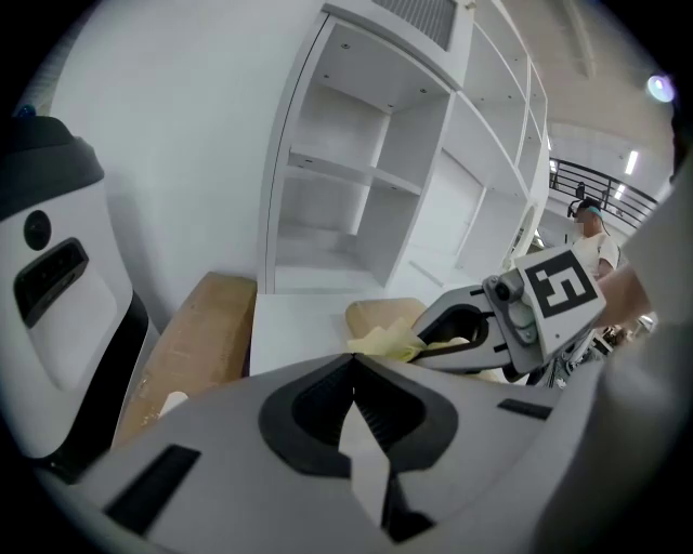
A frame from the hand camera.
Distance of pixel (211, 197) relative to pixel (448, 185)? In cm, please. Roughly is fine. Reply in plain English.
Answer:
89 cm
closer one? pixel (313, 211) / pixel (448, 185)
Reply in plain English.
Answer:
Pixel (313, 211), by the look of it.
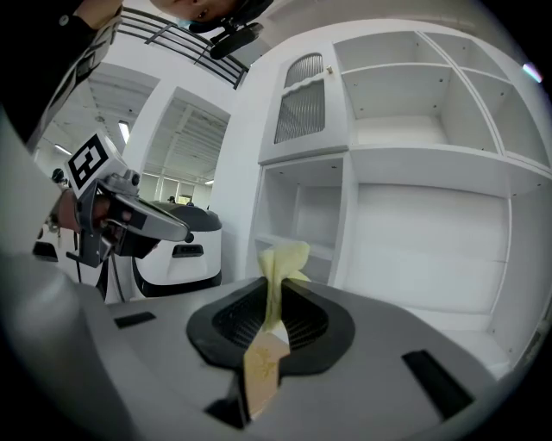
Distance of pixel (165, 188) relative to pixel (386, 204)? In cm, please. Roughly is fine. Reply in plain English.
Answer:
661 cm
closer one? pixel (237, 154) / pixel (198, 257)
Reply in plain English.
Answer:
Pixel (198, 257), by the look of it.
